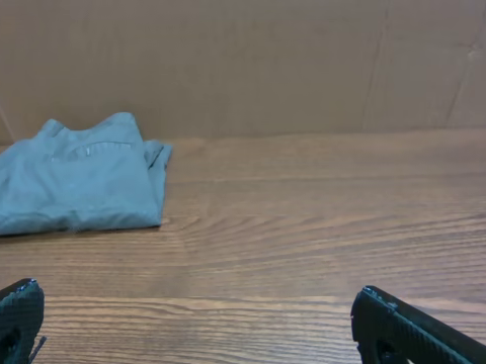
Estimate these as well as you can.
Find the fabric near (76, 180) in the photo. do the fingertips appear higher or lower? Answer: lower
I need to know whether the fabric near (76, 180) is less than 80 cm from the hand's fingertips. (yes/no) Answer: yes
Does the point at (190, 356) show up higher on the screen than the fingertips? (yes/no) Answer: no
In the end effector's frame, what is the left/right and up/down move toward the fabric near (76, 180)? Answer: 16.5 cm to the left, 11.8 cm down
